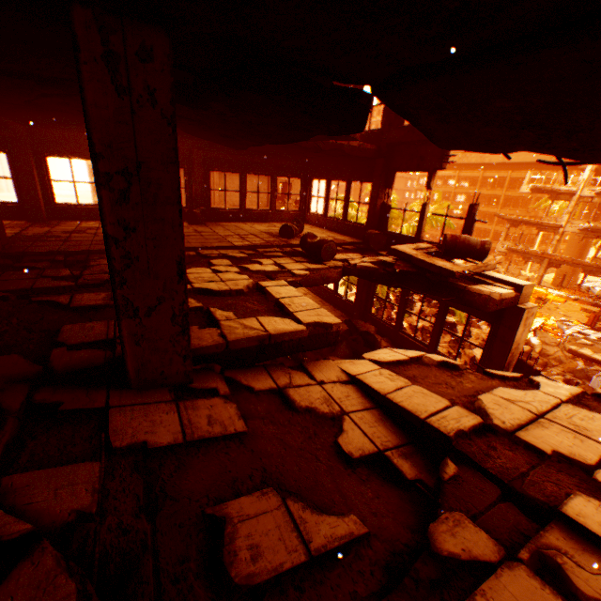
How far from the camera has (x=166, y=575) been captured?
1640 millimetres

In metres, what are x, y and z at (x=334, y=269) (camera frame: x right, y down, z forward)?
(0.84, -0.75, 7.36)

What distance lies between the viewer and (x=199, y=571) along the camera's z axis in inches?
66.8

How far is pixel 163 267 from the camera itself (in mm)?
2648

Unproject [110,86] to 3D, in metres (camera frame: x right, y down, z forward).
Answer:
(-1.31, -1.47, 2.07)

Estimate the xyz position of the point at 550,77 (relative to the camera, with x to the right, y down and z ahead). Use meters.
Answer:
(1.82, -1.62, 2.19)

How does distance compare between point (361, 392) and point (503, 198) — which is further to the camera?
point (503, 198)

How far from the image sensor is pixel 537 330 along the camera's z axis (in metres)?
23.6

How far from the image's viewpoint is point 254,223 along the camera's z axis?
12898 mm

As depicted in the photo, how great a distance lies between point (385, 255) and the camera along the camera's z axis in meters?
8.90

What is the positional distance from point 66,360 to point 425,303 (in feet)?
100

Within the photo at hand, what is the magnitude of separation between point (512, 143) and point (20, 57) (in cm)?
531

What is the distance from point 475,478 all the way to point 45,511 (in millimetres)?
3054

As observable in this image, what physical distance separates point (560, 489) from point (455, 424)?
2.74 feet

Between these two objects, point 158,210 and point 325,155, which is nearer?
point 158,210

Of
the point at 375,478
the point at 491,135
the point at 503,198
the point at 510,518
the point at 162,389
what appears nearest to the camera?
the point at 510,518

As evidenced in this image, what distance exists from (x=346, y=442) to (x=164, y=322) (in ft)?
6.77

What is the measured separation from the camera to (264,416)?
305 centimetres

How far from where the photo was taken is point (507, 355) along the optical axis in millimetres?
6730

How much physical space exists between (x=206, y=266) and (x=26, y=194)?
7.02 meters

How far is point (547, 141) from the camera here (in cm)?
295

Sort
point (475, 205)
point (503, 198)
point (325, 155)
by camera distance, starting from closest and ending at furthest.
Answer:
point (475, 205) → point (325, 155) → point (503, 198)

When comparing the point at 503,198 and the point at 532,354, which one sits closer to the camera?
the point at 532,354
